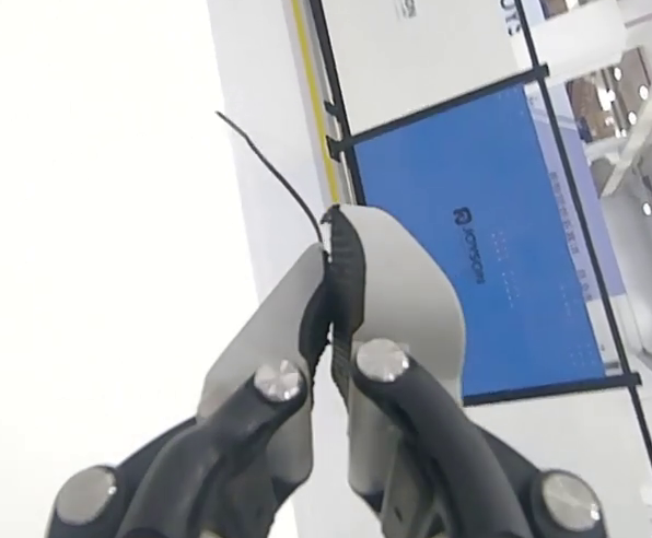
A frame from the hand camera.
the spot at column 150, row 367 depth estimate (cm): 39
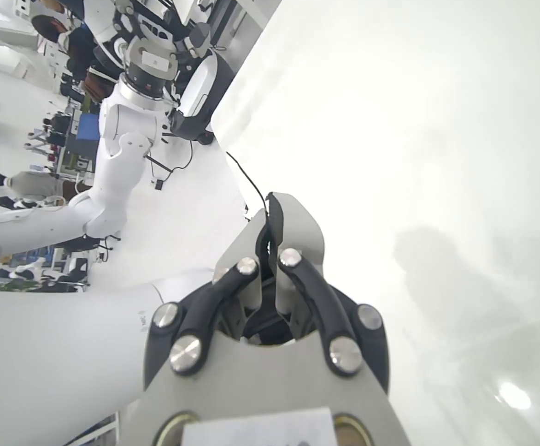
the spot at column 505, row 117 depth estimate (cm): 20
